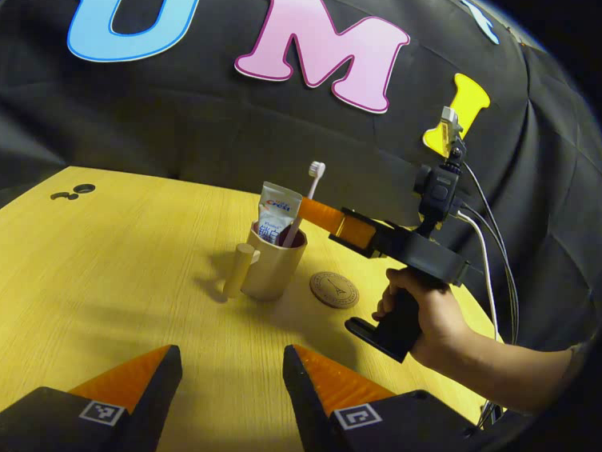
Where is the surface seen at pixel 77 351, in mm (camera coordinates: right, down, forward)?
(-226, 155, 161)

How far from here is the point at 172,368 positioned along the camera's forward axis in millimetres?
106

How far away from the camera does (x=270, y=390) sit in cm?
22.7

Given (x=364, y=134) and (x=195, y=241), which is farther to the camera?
(x=364, y=134)

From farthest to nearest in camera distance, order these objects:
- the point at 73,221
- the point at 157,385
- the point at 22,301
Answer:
1. the point at 73,221
2. the point at 22,301
3. the point at 157,385

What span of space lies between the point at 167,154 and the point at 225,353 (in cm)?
51.9

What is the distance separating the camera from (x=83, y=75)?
1.013 feet

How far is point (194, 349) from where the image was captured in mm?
239

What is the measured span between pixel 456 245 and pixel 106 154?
121.6 centimetres

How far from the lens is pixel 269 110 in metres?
0.502

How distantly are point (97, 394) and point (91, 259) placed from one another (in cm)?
31.9

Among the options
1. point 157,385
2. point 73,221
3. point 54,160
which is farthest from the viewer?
point 54,160

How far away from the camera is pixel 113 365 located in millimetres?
173

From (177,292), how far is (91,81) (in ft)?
1.796

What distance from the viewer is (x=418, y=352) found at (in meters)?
0.204

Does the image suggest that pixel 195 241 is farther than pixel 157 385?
Yes

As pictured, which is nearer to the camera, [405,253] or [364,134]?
[405,253]

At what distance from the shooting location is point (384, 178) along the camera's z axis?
2.244 ft

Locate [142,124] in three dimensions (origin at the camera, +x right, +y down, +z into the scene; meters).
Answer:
(-0.340, -0.272, 0.456)

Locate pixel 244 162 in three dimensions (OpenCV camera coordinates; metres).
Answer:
(-0.130, -0.176, 0.586)

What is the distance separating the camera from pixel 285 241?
12.88 inches

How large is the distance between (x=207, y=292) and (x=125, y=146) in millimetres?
470

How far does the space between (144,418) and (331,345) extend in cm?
30.0
